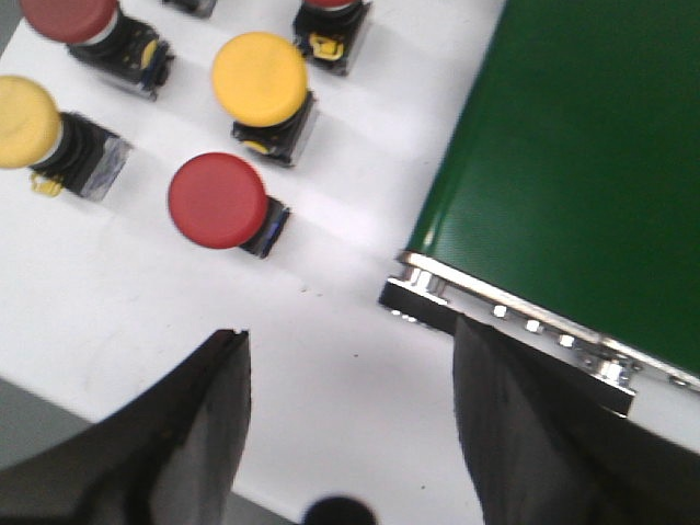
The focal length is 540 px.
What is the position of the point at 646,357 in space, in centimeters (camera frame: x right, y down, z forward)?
(11.3, 3.6, 20.9)

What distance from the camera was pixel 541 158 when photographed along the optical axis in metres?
0.213

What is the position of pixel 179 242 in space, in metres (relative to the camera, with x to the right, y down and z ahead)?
(-0.089, -0.010, 0.280)

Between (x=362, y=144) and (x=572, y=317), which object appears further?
(x=362, y=144)

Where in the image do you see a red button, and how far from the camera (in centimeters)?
(218, 201), 20.7 centimeters

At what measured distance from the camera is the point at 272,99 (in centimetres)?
21.0

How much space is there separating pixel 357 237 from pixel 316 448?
109 millimetres

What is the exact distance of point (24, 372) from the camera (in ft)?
0.909

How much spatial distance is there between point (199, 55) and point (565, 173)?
19.7 centimetres

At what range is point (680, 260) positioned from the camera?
0.211 metres

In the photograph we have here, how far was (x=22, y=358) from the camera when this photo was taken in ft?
0.909

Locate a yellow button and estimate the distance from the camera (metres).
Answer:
(259,79), 0.210 metres

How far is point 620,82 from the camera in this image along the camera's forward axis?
21.5cm

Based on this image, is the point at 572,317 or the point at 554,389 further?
the point at 572,317

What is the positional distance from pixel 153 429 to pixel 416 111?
239 millimetres

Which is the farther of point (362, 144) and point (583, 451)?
point (362, 144)

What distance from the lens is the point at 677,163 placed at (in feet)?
0.699

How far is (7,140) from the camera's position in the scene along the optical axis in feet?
0.679
